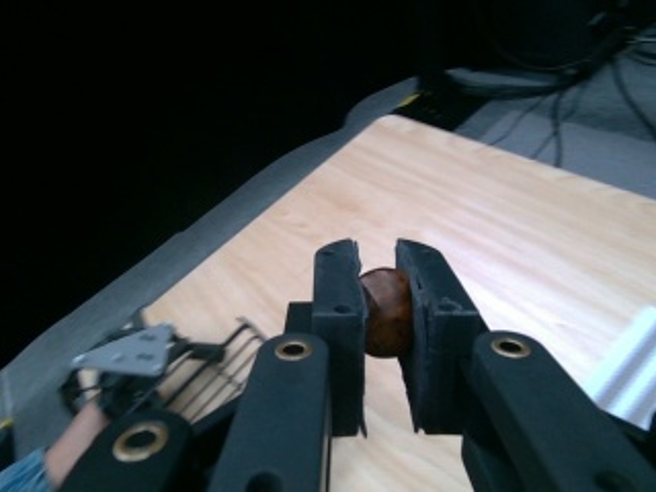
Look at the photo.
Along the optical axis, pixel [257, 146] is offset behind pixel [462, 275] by 1.11 m.
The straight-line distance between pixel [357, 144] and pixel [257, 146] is 0.95 m.
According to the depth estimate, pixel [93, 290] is 1.48 m from the camera.
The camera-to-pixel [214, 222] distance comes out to 1.60 m.
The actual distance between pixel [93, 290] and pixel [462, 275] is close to 1.37 m.
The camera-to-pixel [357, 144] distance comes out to 0.70 m.
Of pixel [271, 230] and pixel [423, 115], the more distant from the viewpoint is pixel [423, 115].
